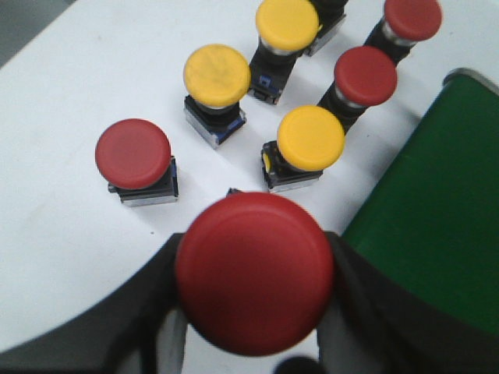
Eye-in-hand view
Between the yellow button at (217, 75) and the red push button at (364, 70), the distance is 8.7cm.
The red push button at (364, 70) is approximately 3.8cm in width.
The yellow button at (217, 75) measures 3.7cm across.
